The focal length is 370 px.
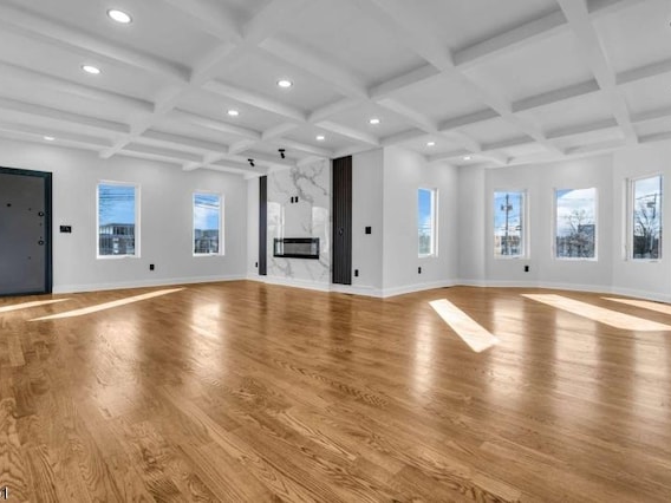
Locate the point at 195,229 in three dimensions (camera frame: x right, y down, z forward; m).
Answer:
(-3.22, -0.50, 8.30)

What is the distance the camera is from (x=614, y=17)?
2928 millimetres

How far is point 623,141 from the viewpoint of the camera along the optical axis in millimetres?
6205

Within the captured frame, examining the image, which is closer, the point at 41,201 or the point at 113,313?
the point at 113,313

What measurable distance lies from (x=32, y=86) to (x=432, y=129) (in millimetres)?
4984

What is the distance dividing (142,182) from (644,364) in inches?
317

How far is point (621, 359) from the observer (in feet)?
9.68

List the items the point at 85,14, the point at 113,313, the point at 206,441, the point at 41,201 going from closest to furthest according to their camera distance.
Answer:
the point at 206,441
the point at 85,14
the point at 113,313
the point at 41,201

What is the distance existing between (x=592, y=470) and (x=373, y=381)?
1204mm

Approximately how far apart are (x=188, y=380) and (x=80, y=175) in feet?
20.0

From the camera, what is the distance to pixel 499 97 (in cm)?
433

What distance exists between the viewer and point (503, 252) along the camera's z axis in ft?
26.4

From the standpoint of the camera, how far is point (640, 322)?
4.35m

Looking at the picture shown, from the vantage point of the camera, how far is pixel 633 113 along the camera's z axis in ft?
16.6

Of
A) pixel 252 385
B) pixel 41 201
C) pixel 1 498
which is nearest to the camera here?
pixel 1 498

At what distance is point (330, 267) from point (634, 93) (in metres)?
5.04

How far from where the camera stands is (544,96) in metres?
4.40

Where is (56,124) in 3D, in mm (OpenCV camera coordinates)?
(-4167, -1892, 5313)

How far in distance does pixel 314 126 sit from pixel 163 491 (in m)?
4.68

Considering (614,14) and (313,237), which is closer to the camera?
(614,14)

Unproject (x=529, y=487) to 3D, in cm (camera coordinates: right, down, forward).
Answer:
(72, 87, 138)

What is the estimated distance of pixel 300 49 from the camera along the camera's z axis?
3310mm

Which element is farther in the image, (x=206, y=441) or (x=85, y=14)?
(x=85, y=14)
